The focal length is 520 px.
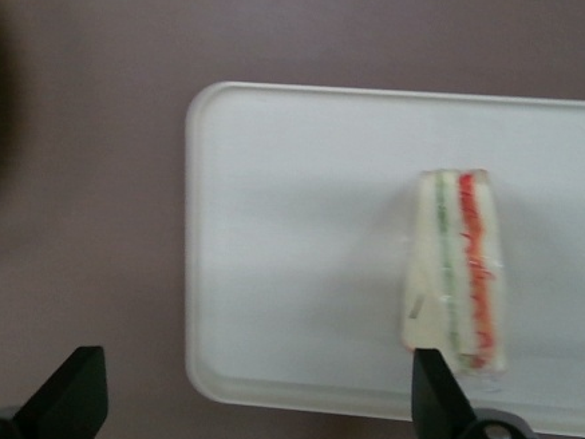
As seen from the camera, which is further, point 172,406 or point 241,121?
point 172,406

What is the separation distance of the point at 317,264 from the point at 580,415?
24.8 centimetres

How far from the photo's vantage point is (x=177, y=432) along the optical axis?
47.5 cm

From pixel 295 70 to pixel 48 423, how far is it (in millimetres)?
312

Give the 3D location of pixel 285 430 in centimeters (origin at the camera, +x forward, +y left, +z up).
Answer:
(46.2, 0.6, -18.3)

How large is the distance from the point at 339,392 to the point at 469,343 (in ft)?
0.51

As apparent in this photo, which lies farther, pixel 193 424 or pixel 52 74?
pixel 193 424

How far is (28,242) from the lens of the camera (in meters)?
0.44

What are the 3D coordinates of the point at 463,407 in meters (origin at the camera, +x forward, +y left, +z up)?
(0.117, -0.038, -0.042)

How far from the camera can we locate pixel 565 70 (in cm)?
36.0

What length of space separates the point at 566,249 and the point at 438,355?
1.005ft

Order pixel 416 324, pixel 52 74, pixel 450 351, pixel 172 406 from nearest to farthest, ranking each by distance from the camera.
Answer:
pixel 450 351 < pixel 416 324 < pixel 52 74 < pixel 172 406

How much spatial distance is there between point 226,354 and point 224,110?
0.20m

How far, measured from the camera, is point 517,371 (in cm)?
42.2

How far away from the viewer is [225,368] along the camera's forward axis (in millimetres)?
449

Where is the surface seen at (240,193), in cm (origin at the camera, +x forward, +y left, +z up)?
(40.8, 4.1, 2.1)

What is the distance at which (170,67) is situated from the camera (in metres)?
0.39

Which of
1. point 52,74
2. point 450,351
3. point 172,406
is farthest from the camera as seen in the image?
point 172,406

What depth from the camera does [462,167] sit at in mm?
385

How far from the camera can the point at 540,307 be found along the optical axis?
1.333 feet

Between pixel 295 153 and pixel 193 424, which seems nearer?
pixel 295 153

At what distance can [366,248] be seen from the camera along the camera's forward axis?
40.9 centimetres

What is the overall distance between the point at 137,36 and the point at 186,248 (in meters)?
0.17
